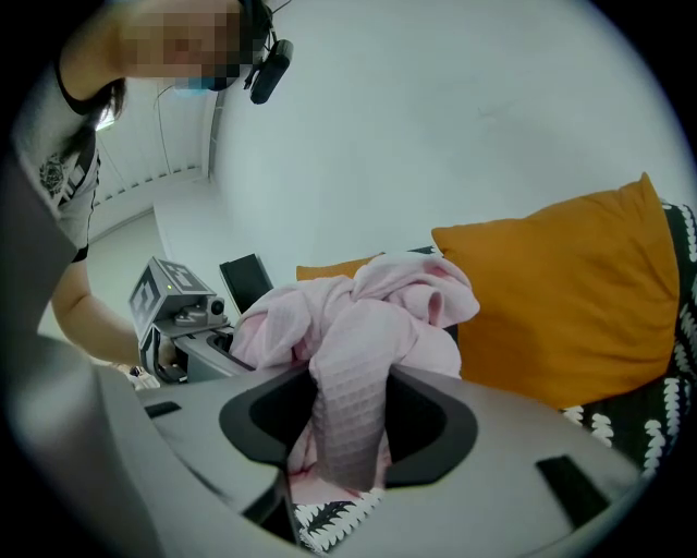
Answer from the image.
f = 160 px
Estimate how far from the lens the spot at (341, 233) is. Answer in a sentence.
From where the picture was taken, the spot at (341, 233) is about 0.793 m away.

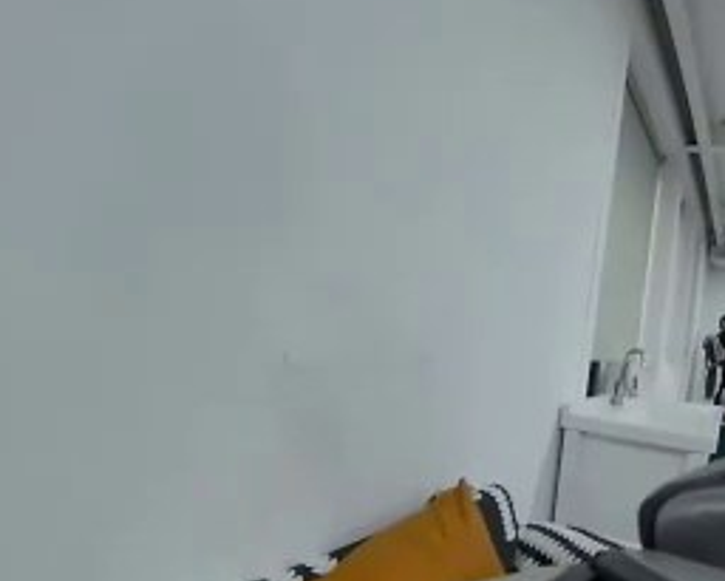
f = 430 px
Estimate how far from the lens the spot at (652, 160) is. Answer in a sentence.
From where the picture was taken, the spot at (652, 160) is about 2.626 m away.

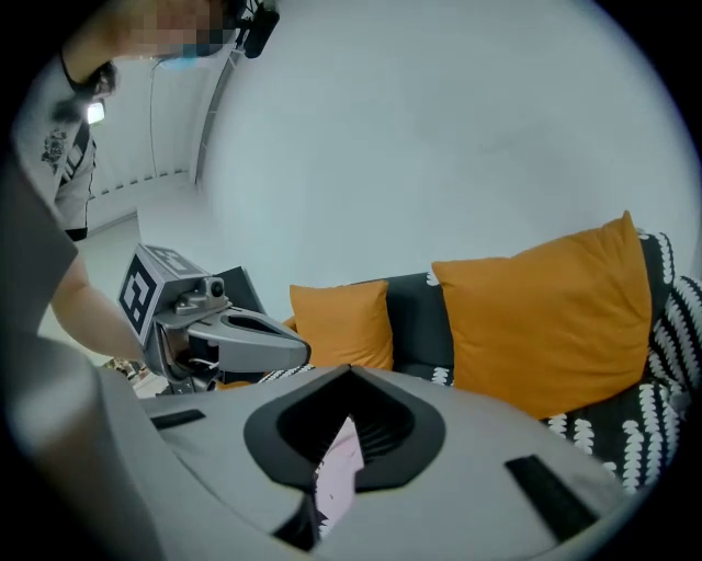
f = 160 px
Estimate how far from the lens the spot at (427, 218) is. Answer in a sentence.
From where the picture was taken, the spot at (427, 218) is about 0.509 m away.

